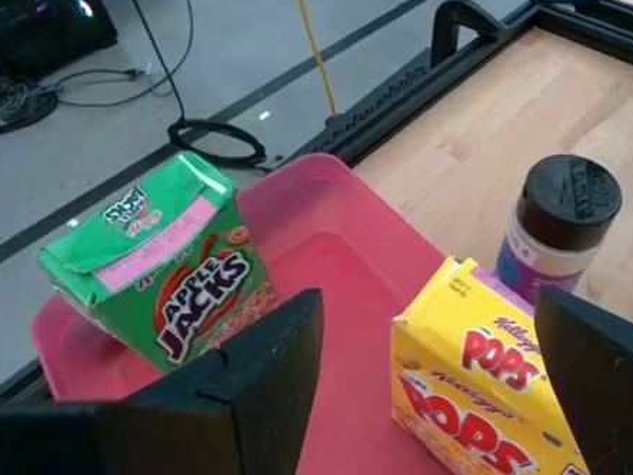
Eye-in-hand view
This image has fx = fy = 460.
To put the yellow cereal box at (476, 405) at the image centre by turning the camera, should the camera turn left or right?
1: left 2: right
2
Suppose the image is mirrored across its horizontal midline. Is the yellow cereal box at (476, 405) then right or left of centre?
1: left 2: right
2
